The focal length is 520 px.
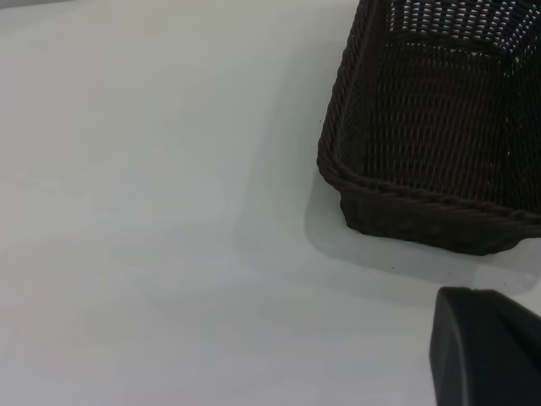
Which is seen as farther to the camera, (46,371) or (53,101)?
(53,101)

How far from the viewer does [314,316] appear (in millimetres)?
449

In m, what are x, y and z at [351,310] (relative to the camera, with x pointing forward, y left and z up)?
(0.451, -0.065, -0.089)

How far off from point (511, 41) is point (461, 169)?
18.0cm

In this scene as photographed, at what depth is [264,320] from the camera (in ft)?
1.474

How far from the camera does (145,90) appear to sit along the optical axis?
602 mm

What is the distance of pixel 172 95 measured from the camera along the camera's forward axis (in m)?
0.594

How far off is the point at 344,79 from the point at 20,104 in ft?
1.249

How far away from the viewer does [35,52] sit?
25.48 inches

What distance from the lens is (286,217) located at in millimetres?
504

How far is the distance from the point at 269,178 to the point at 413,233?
0.504 feet

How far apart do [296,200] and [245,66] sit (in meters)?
0.200

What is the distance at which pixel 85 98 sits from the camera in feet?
1.968

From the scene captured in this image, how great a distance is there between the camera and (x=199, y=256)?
0.486 metres

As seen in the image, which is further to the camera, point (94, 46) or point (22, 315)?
point (94, 46)

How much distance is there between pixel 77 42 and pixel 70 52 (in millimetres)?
19

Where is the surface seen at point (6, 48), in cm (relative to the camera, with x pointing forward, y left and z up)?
(65.4, 33.7, 20.1)

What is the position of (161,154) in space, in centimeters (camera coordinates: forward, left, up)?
(55.3, 12.2, 5.8)

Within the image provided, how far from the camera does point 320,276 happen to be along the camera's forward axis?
470 mm

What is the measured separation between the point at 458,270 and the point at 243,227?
202 millimetres
